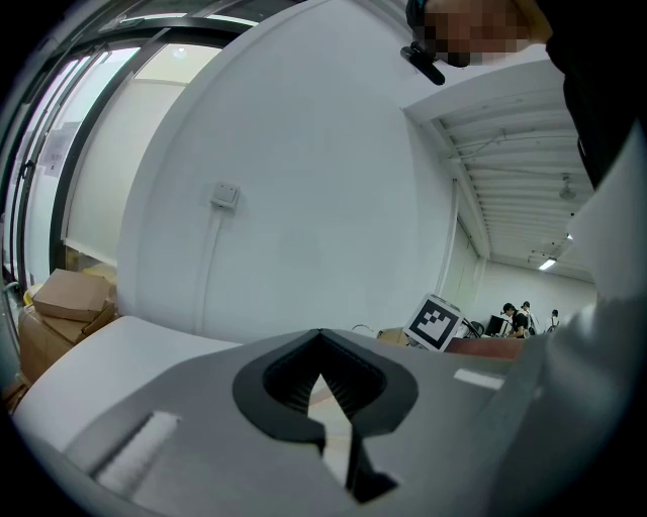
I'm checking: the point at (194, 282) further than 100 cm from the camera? No.
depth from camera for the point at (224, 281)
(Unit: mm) ~539 mm.
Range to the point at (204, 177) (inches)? ~17.4 in.
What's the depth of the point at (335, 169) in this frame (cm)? ~66.9 cm.
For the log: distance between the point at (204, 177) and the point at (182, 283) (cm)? ~40.9 cm.
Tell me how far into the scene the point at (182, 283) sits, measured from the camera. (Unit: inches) ~18.2 in.
